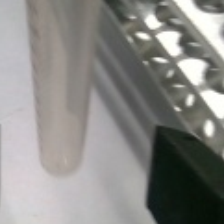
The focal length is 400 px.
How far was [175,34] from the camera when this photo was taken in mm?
211

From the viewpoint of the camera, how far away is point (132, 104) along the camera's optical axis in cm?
24.8

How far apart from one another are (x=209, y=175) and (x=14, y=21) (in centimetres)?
22.3

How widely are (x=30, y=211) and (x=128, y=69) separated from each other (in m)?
0.108

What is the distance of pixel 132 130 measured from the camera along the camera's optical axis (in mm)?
239

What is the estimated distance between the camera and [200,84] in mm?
202

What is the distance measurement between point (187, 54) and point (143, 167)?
0.065 metres

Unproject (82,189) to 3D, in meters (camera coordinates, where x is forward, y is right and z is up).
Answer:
(0.219, -0.017, -0.042)

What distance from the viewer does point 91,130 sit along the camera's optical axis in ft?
0.779

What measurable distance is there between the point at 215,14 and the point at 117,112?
8.3 centimetres

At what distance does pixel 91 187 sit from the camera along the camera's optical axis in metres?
0.220

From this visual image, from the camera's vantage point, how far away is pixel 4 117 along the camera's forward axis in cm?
23.7

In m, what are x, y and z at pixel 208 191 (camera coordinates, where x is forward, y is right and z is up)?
(0.080, 0.018, -0.015)

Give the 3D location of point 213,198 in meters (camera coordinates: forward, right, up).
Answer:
(0.078, 0.018, -0.016)

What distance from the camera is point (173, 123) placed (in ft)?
0.800

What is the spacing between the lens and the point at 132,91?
253mm
